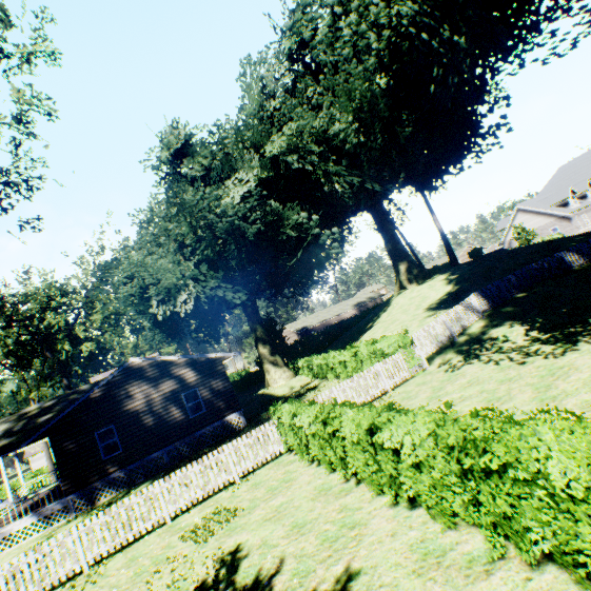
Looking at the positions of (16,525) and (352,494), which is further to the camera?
(16,525)

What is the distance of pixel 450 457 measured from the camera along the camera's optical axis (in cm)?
537

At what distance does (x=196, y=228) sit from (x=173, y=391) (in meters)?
10.5

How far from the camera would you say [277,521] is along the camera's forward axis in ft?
28.2

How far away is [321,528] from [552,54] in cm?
2287

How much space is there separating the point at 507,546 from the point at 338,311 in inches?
2437

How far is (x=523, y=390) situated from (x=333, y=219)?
2880 cm

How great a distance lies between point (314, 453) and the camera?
10.4 metres

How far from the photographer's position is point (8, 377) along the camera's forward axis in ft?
254

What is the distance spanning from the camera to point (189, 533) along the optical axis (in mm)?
10029

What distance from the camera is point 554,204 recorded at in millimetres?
48552

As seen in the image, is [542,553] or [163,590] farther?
[163,590]

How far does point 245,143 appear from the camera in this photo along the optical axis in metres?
28.0

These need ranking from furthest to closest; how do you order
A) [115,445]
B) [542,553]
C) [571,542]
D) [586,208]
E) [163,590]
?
[586,208] > [115,445] > [163,590] > [542,553] > [571,542]

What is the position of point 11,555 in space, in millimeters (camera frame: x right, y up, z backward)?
(-13231, -12033, -15582)

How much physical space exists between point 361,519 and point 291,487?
348 cm

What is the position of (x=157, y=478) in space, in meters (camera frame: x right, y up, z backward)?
(-7.46, -9.81, -18.22)

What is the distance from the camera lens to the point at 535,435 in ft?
13.9

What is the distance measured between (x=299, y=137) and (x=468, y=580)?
2377 cm

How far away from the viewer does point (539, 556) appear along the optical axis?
483 cm

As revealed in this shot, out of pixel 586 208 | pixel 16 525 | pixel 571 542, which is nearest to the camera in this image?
pixel 571 542

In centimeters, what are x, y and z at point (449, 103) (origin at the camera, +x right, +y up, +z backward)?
(512, 644, -1125)

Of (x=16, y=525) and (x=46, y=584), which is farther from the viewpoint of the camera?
(x=16, y=525)
